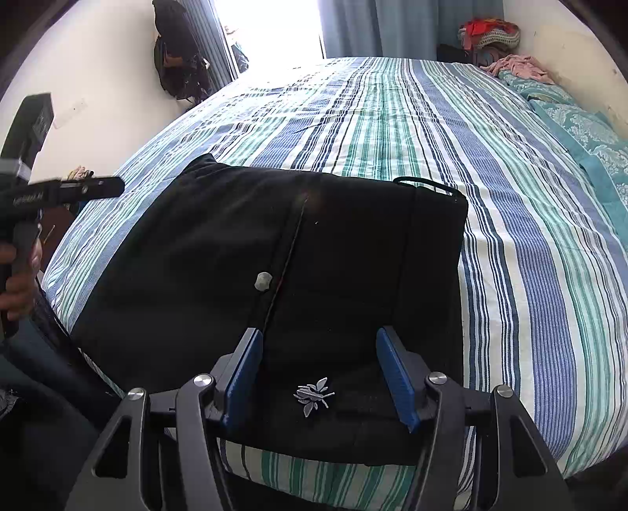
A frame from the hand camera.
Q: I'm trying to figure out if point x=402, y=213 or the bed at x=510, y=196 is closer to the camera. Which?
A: The closer one is point x=402, y=213.
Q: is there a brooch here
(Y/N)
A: Y
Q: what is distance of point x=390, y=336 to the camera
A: Roughly 10.2 centimetres.
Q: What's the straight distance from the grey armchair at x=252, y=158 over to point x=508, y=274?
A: I don't see a grey armchair.
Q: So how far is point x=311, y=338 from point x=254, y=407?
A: Close to 4.8 centimetres.
